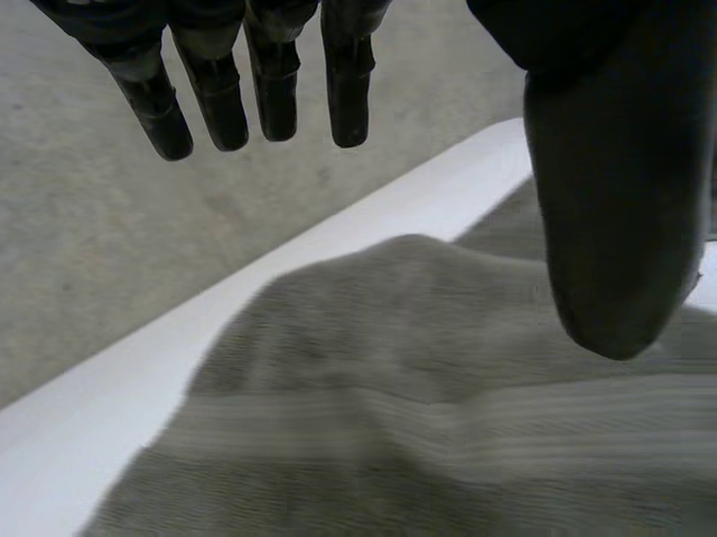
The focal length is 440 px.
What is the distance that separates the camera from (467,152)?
846mm

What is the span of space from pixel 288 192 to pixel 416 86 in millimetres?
338

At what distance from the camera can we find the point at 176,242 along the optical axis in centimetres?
65.3

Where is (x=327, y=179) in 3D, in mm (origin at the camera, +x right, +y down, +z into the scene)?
(-56, -163, 773)

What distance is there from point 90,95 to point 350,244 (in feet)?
1.30

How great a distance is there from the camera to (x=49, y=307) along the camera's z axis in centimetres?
57.8

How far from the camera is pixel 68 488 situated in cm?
38.2

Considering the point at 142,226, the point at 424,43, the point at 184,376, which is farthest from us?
the point at 424,43

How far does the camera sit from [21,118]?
1.757ft

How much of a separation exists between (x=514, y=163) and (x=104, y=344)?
685 mm

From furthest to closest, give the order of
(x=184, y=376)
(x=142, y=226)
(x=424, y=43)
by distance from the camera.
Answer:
1. (x=424, y=43)
2. (x=142, y=226)
3. (x=184, y=376)

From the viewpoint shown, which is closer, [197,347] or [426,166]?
[197,347]

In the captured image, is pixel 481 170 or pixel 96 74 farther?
pixel 481 170

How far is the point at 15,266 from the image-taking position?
1.813 ft

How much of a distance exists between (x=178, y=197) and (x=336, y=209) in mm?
267

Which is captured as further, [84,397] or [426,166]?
[426,166]

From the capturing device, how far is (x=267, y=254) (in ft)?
2.38

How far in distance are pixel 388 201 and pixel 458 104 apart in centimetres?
31.5

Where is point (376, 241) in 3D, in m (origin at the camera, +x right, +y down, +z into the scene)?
(0.025, -0.045, 0.640)

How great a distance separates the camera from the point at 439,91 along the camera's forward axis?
0.88 meters

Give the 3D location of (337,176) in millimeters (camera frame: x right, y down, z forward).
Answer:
(-39, -171, 783)

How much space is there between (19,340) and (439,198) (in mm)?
620

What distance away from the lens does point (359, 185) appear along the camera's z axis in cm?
80.8
